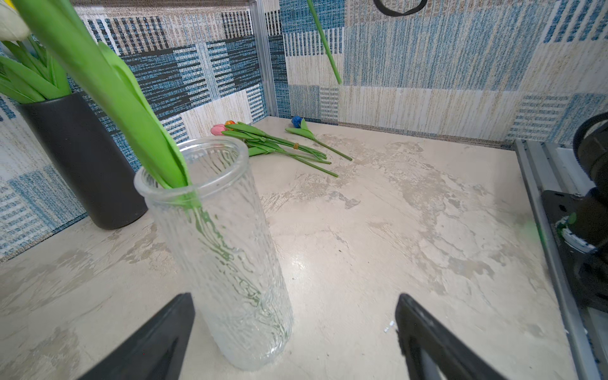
> What's the depth of the black vase at pixel (89, 161) in this frame? Answer in centimeters.
Approximately 33.7 centimetres.
> For the black vase at pixel (89, 161), what's the left/right correction for the gripper? Answer in centimeters.
31.7 centimetres left.
